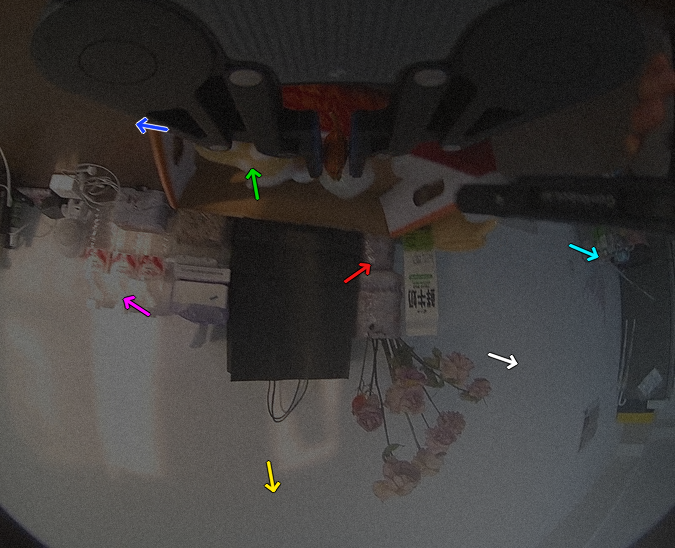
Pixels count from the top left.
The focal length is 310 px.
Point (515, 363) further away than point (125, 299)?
Yes

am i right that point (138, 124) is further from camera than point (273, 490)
No

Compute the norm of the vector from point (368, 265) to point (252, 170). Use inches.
~17in

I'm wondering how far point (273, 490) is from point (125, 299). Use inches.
~22in

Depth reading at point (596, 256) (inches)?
~51in

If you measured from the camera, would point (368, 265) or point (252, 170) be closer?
Point (252, 170)

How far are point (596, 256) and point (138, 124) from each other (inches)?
~77in

